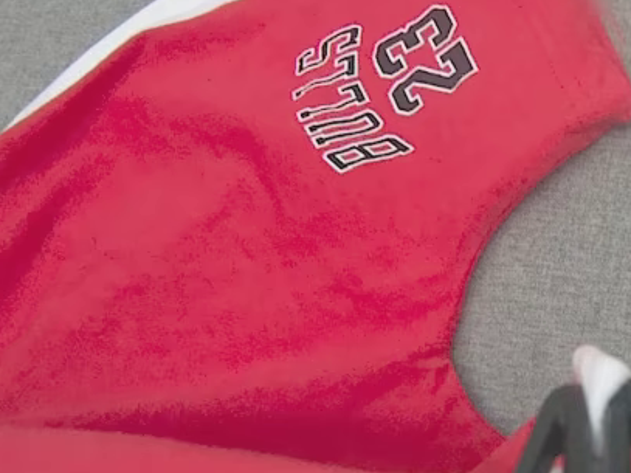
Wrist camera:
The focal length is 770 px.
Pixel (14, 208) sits 319 millimeters from the camera.
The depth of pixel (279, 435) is 240 millimeters.
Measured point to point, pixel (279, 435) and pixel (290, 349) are 25 millimeters apart.
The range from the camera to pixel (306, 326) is 248 millimeters.
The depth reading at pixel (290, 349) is 248 millimeters.
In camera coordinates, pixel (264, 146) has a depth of 276 millimeters.
